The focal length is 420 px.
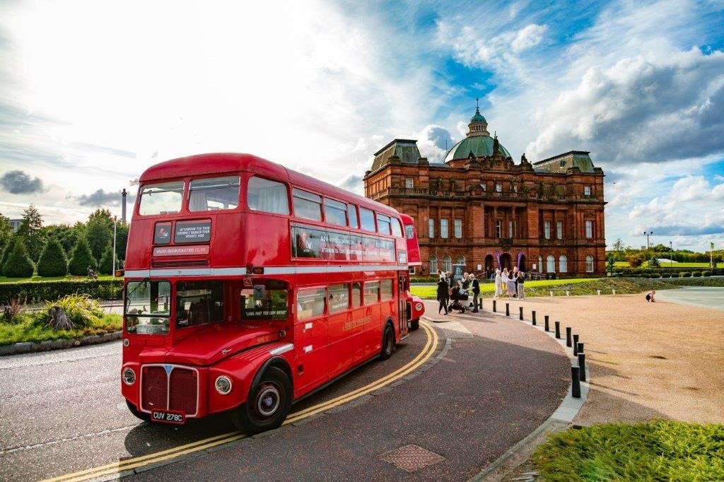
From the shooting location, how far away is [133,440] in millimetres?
6867

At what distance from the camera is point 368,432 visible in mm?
7102

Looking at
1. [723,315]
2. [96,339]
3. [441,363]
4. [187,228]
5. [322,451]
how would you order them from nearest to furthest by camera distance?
[322,451], [187,228], [441,363], [96,339], [723,315]

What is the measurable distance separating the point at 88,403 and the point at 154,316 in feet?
10.6

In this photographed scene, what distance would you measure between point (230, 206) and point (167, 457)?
13.2 ft

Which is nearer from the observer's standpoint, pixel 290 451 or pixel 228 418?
pixel 290 451

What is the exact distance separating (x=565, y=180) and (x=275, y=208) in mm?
70518

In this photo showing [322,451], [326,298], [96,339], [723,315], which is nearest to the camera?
[322,451]

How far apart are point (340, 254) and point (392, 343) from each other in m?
4.61

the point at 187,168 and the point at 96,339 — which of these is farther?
the point at 96,339

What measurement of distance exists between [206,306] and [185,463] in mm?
2682

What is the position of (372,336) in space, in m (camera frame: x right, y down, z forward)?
(0.29, 2.68, 11.95)

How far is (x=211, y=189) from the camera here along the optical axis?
7.63 m

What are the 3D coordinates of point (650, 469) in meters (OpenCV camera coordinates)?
(3.29, 2.61, 4.84)

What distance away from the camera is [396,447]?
6555 millimetres

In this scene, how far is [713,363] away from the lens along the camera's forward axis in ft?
37.8

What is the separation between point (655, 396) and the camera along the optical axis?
866 cm

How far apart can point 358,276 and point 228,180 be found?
4736 mm

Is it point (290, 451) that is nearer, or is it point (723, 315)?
point (290, 451)

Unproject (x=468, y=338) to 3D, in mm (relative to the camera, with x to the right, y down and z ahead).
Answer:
(3950, 3635, 15750)

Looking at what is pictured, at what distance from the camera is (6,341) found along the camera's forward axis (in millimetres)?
14047

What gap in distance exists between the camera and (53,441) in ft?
22.5

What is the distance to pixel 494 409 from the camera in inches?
321
